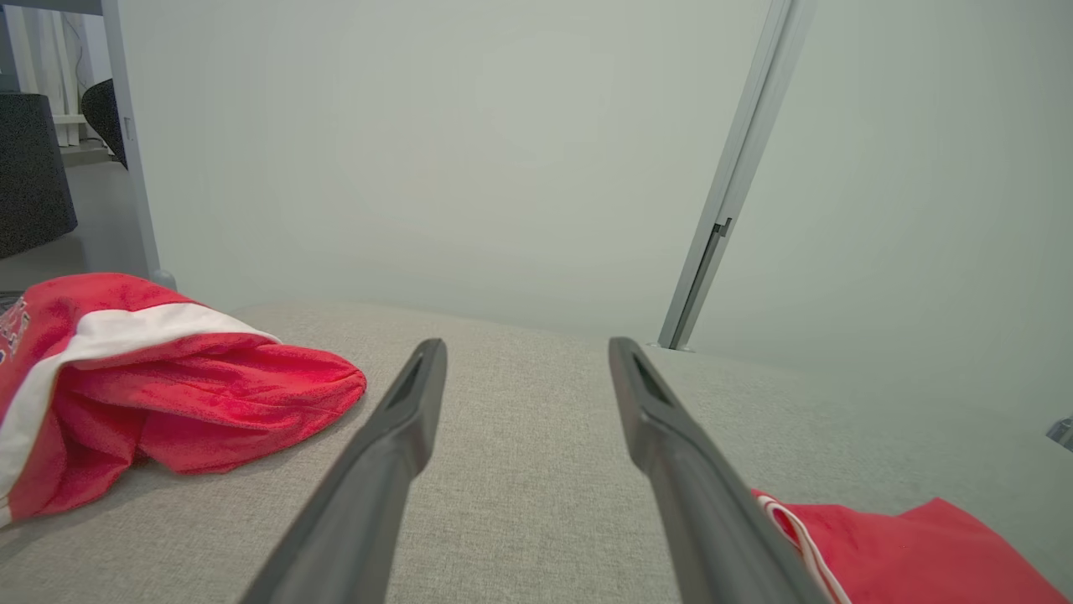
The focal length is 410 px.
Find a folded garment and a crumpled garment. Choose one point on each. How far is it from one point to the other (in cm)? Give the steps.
Folded garment: pixel (913, 545), depth ≈ 22.3 cm
Crumpled garment: pixel (152, 387), depth ≈ 21.0 cm
Difference in the image plane ≈ 42.8 cm
Depth difference = 22.3 - 21.0 = 1.3 cm
Total distance = √(difference in the image plane² + depth difference²) = √(42.8² + 1.3²) = 42.8 cm
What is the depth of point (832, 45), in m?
0.60
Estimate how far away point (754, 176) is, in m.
0.69
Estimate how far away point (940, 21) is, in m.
0.58
